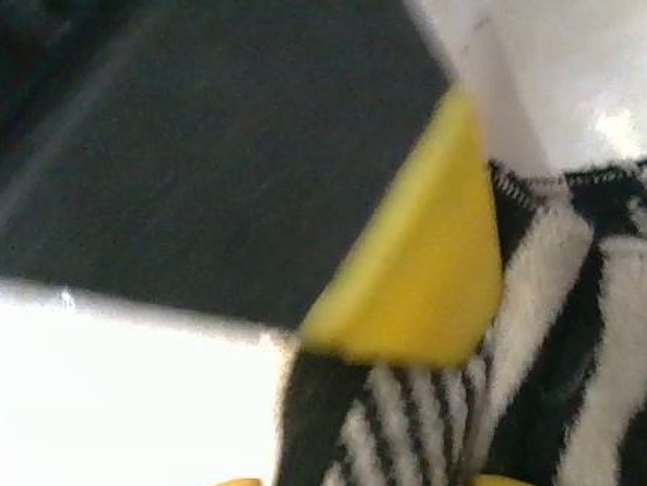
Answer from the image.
In this image, the depth of pixel (474,121) is roughly 7.7 cm.
Pixel (319,205) appears at a camera distance of 6.6 cm.
Of pixel (372,146) and pixel (641,71), the one sitting further away is pixel (641,71).
When pixel (474,83) and pixel (394,74) are compared by distance to the camera, the closer is pixel (394,74).
The depth of pixel (78,220) is 5.7 cm.
